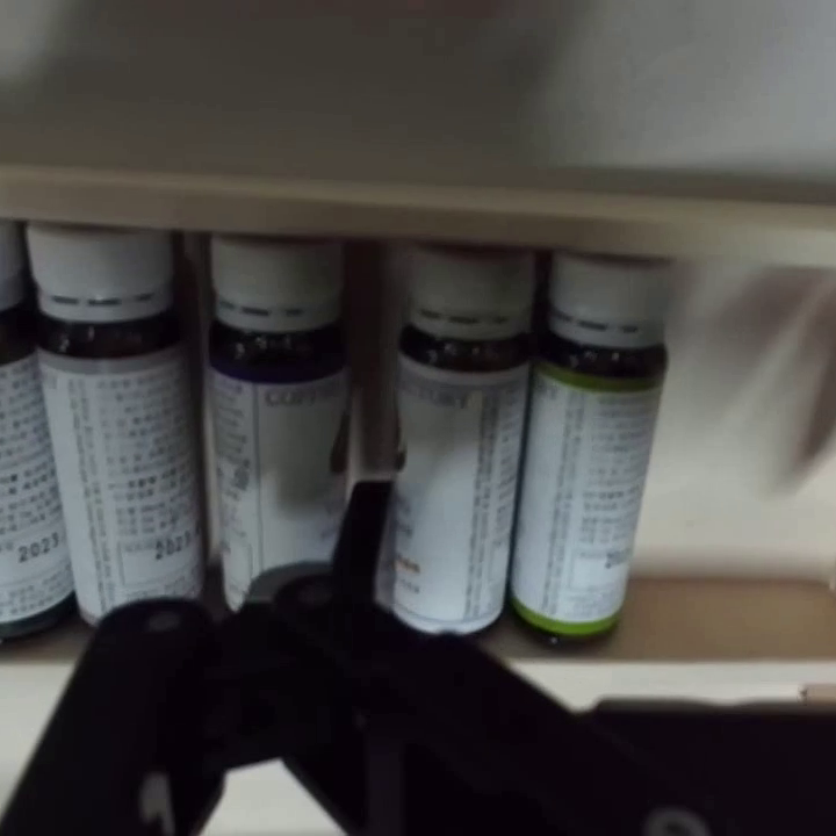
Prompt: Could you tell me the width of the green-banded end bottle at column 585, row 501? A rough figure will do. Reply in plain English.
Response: To fit around the green-banded end bottle at column 585, row 501, the fingers should spread 2 centimeters.

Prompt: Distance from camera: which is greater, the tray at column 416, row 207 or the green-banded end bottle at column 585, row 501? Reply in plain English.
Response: Measured from the camera, the farther of the tray at column 416, row 207 and the green-banded end bottle at column 585, row 501 is the green-banded end bottle.

